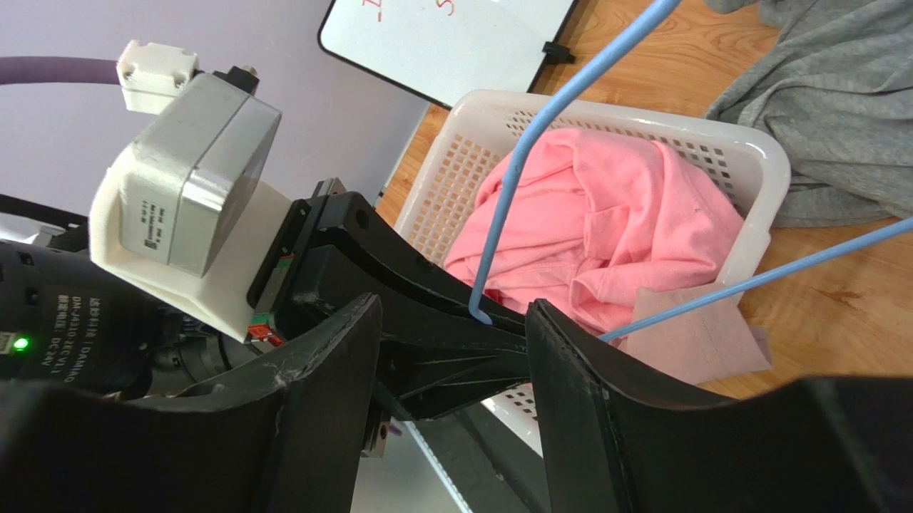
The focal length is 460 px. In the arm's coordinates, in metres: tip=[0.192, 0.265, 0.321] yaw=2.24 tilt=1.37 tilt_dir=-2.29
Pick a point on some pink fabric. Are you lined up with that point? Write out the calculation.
Pink fabric: at (625, 223)
Where the gripper would land if lowered vertically: (724, 393)
Gap right in the picture ≈ -0.022 m
Gap up in the picture ≈ 0.125 m
Picture right, in the arm's axes = (cos(yaw), sin(yaw)) = (cos(2.24), sin(2.24)) = (-0.620, 0.784)
Picture up, in the arm's axes = (-sin(yaw), cos(yaw)) = (-0.784, -0.620)
Move = gap right · picture right + gap up · picture up = -0.022 · (-0.620, 0.784) + 0.125 · (-0.784, -0.620) = (-0.084, -0.095) m
New position = tip + move = (0.192, 0.265) + (-0.084, -0.095) = (0.108, 0.170) m
Distance to move = √((-0.084)² + (-0.095)²) = 0.127 m
Lined up (within 0.02 m)? 0.127 ≥ 0.02, so no
